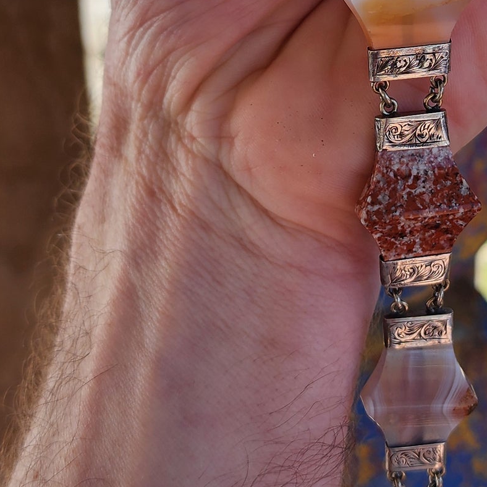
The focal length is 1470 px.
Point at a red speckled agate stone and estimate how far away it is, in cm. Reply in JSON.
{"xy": [417, 201], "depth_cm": 31.7}
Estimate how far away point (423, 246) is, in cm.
32.1
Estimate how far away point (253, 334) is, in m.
0.37
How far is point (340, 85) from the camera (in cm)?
34.9
